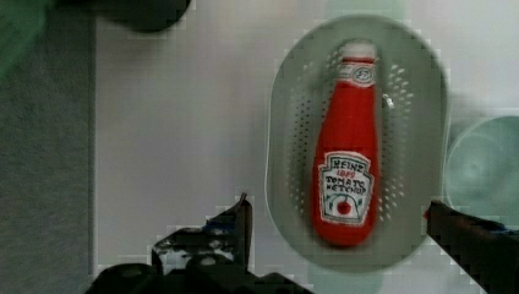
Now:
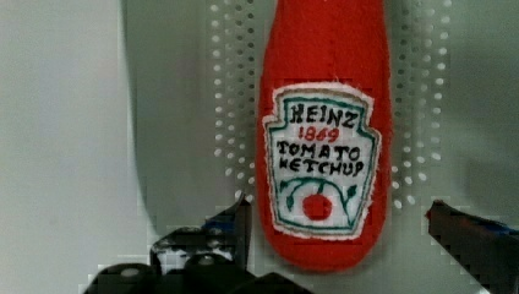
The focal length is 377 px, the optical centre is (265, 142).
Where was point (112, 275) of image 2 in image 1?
on the gripper
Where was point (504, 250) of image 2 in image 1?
on the gripper
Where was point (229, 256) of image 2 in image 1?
on the gripper
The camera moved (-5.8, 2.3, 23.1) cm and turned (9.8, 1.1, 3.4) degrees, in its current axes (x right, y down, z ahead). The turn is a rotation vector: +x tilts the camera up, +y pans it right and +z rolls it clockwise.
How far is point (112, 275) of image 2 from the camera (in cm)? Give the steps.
Same point in image 1: it moves with the camera, so can't triangulate
Depth by eye ≈ 9.6 cm
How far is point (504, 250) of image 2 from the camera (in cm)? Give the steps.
Same point in image 1: it moves with the camera, so can't triangulate
Depth by eye ≈ 11.9 cm
